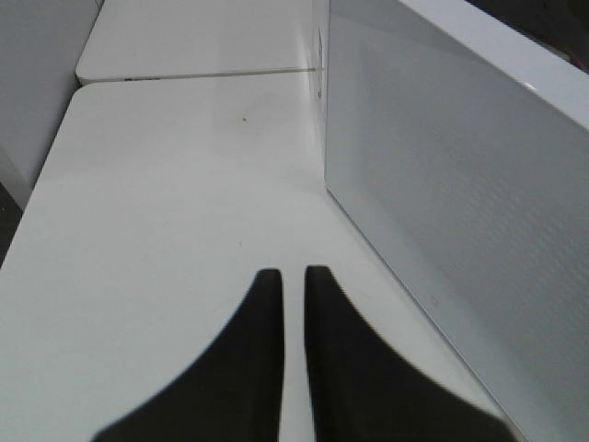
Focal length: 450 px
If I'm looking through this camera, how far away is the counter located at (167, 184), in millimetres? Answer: About 530 mm.
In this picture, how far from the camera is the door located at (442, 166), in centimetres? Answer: That's 30.9 cm.
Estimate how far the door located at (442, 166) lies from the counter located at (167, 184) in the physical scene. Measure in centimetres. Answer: That's roughly 33.2 cm.
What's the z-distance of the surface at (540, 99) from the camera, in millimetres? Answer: The camera is 217 mm from the surface at (540, 99).
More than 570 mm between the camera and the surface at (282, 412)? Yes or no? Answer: No.
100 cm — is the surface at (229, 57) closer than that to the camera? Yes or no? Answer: Yes.
